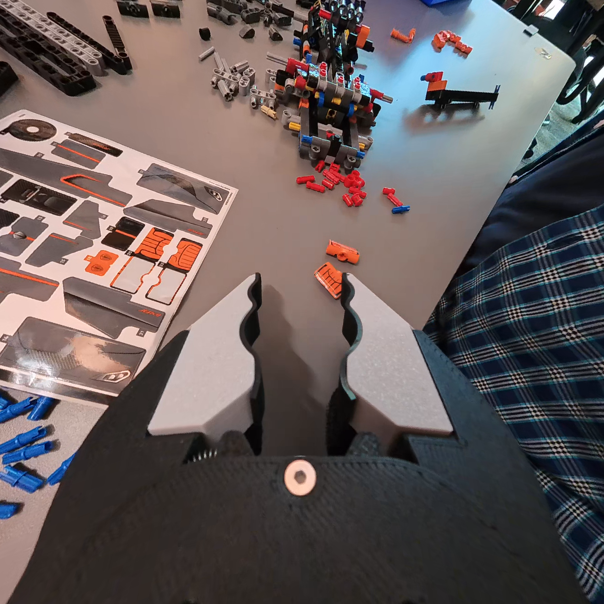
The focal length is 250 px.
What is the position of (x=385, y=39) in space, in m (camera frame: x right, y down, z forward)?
(0.112, -0.352, 0.339)

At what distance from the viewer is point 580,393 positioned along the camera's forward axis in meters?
0.137

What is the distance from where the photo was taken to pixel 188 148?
194 millimetres

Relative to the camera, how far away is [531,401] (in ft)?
0.515

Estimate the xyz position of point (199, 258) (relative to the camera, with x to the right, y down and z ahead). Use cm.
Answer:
(-6.6, -2.8, 16.4)

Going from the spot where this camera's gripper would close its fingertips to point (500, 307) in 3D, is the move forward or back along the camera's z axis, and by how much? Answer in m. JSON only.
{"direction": "forward", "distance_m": 0.026}

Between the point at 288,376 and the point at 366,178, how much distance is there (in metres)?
0.188

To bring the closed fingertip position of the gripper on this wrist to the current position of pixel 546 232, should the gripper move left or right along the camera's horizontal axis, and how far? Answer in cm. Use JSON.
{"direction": "right", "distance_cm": 17.0}

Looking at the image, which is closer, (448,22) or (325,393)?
(325,393)

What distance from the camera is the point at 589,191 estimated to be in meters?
0.193

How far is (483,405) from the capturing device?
67mm

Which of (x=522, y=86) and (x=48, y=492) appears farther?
(x=522, y=86)

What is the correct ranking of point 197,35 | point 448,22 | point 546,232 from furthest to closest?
1. point 448,22
2. point 197,35
3. point 546,232

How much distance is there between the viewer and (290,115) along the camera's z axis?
218mm

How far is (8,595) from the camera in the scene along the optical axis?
9.6 centimetres

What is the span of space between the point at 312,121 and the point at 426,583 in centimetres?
27.7

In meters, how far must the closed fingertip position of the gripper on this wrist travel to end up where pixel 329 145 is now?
0.129

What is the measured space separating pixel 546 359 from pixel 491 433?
137mm

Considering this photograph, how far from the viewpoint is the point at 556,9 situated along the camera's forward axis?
75.86 inches

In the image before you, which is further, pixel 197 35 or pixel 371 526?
pixel 197 35

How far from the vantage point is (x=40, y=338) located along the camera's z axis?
124 mm

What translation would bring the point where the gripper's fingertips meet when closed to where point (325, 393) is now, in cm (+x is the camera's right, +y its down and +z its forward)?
(1.4, 7.0, 0.0)

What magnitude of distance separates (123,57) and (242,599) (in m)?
0.317

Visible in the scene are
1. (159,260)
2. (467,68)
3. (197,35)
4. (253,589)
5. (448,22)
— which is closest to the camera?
(253,589)

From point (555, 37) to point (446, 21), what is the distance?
1.846 m

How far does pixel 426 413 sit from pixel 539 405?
148 mm

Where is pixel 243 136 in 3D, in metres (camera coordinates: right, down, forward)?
(-0.050, -0.139, 0.213)
